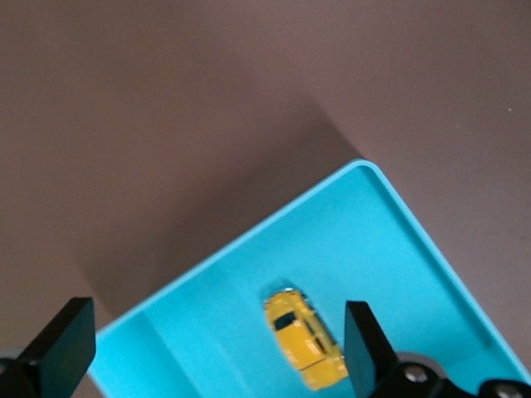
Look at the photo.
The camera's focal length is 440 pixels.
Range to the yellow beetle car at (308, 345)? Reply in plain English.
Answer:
In camera coordinates, the yellow beetle car at (308, 345) has a depth of 42.2cm.
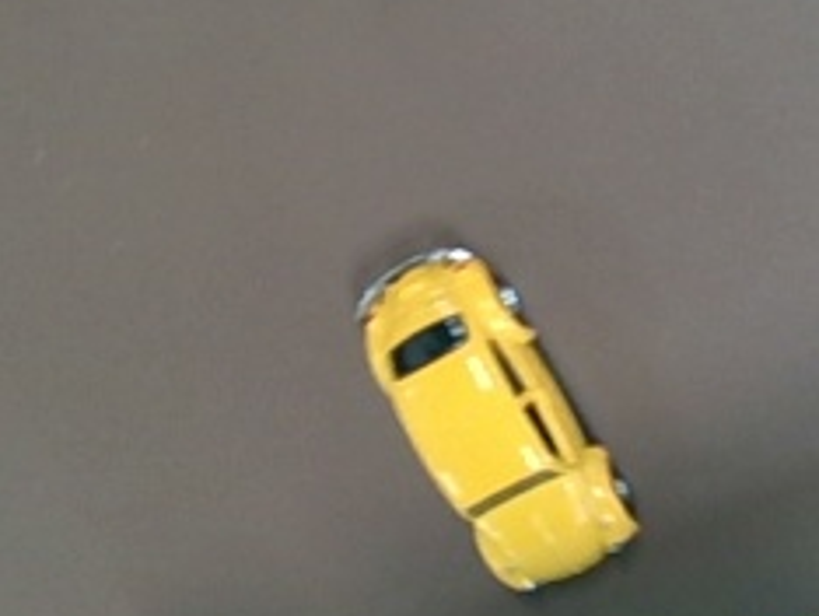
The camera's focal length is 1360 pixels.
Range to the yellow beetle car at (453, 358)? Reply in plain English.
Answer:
In camera coordinates, the yellow beetle car at (453, 358) has a depth of 39.0cm.
